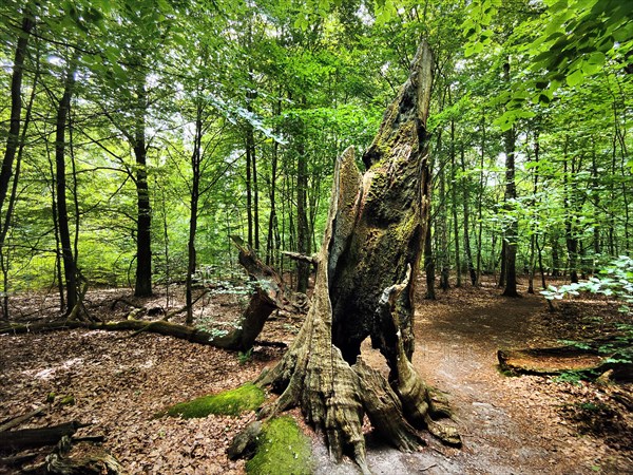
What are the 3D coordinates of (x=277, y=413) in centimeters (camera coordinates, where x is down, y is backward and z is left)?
(221, -342, 49)

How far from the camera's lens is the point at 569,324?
28.3ft

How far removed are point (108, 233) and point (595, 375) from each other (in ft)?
55.9

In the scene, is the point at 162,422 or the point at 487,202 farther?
the point at 487,202

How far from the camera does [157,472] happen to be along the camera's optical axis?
295cm

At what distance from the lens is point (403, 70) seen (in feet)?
38.8

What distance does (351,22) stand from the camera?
37.5 ft

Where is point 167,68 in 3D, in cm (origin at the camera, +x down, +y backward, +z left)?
(-406, -650, 358)

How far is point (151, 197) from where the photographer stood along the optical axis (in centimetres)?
1103

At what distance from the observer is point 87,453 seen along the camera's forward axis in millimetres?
3266

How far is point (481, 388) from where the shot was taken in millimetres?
5164

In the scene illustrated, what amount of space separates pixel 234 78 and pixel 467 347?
8.55 metres

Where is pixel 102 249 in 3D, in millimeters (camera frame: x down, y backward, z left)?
(593, -13258, 10446)

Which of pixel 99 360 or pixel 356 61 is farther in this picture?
pixel 356 61

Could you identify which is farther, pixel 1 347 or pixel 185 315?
pixel 185 315

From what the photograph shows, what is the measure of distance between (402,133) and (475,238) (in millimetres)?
22682

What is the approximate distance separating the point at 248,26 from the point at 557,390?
1427 centimetres

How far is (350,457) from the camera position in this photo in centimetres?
293

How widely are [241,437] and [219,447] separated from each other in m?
0.37

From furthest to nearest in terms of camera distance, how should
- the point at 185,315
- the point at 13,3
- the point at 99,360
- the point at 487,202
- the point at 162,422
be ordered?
the point at 487,202 > the point at 185,315 > the point at 99,360 > the point at 162,422 > the point at 13,3

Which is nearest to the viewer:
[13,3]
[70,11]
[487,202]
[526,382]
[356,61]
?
[70,11]

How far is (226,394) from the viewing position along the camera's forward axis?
4270mm

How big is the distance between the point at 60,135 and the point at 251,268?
7.06 metres
